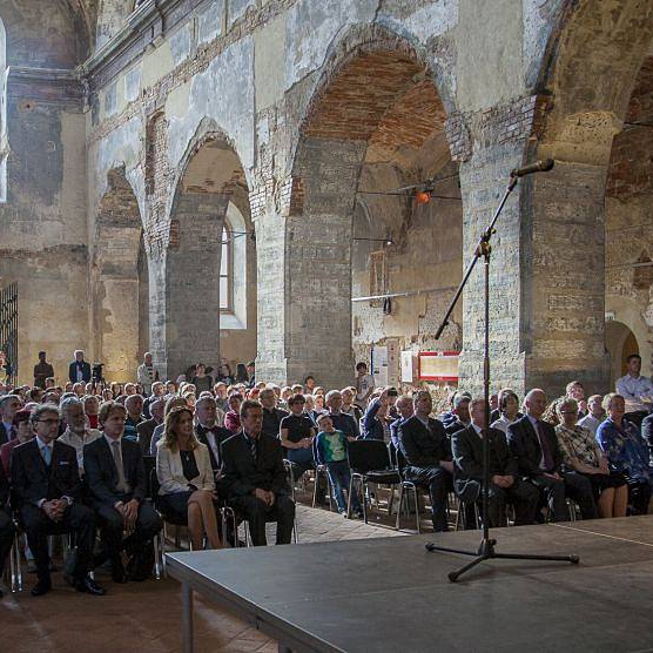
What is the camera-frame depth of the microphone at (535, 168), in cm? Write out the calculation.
Edges: (510, 174), (555, 163)
Actual span across the view ≈ 20.5 cm
Span in pixels = √((555 − 510)² + (174 − 163)²) = 46 px
Focal length ≈ 1000 px
Distance from the camera = focal length × actual span / span in pixels = 1000 × 20.5 / 46 = 445.7 cm
